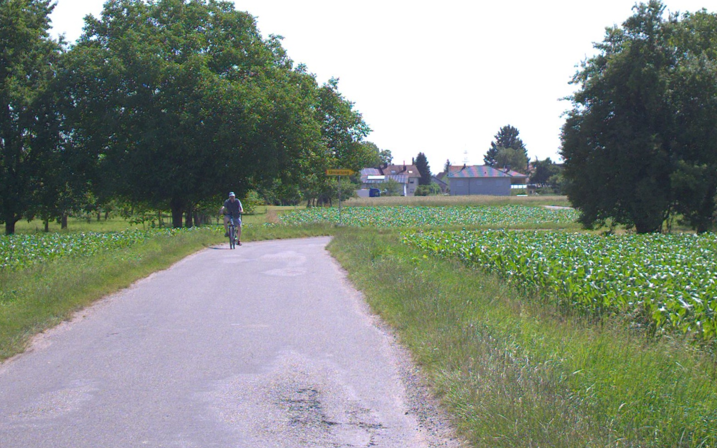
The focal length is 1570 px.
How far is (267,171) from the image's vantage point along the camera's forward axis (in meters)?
77.9

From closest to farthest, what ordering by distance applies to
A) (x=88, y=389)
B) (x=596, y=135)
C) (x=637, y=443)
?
(x=637, y=443) → (x=88, y=389) → (x=596, y=135)

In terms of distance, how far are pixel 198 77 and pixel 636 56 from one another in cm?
2219

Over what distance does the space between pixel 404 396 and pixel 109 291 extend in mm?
11530

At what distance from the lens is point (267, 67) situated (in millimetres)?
79081

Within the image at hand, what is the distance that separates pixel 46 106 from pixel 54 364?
220 ft

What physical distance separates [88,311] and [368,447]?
1128cm

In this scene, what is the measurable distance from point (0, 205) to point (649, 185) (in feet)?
109

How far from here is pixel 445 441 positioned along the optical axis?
9.42 meters

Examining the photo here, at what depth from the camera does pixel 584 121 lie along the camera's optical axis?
224 ft

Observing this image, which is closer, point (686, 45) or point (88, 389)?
point (88, 389)

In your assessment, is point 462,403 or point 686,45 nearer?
point 462,403

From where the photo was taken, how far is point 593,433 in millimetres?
7622

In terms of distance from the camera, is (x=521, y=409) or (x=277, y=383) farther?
(x=277, y=383)

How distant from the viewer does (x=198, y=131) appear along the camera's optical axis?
76.4m

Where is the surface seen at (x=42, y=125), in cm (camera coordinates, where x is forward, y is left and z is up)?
(7936, 1593, 492)

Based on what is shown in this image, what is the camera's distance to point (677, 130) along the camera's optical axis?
6594cm

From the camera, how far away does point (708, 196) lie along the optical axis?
6520 cm

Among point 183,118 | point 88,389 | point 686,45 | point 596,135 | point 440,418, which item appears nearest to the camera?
point 440,418

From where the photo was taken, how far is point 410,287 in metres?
20.0

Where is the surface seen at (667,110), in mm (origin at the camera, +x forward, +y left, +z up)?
(65628, -12861, 4692)

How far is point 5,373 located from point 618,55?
5767cm

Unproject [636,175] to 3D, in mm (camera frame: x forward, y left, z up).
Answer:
(64740, -11441, 1974)
